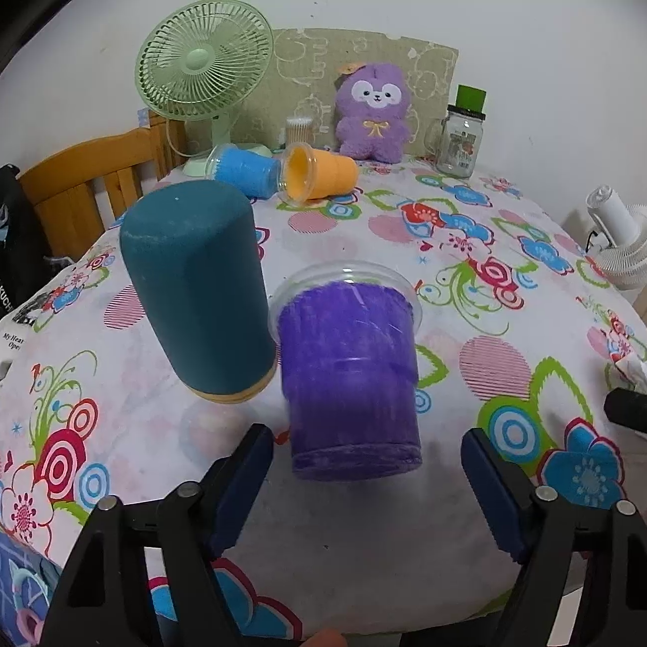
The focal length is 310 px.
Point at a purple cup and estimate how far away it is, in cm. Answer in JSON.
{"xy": [351, 369], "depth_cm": 10.5}
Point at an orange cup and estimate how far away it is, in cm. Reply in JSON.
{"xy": [318, 172], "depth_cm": 29.2}
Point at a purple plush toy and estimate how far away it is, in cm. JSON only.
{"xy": [373, 115], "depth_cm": 42.9}
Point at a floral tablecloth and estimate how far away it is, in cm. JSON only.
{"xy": [463, 319], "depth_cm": 22.5}
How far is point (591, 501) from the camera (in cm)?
13.2
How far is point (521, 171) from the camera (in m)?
0.606
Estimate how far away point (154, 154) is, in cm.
43.8
